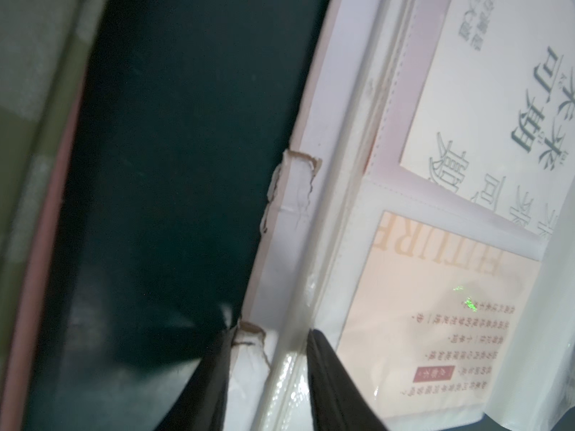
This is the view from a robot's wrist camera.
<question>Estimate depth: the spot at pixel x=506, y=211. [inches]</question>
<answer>~5.2 in</answer>
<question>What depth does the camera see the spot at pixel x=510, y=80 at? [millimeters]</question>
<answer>~113 mm</answer>
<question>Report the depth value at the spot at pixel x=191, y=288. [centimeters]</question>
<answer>~8.2 cm</answer>
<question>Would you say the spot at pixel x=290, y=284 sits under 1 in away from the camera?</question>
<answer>no</answer>
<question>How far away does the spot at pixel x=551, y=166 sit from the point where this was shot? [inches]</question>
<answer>~5.6 in</answer>
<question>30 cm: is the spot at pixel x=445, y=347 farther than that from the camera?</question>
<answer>no</answer>
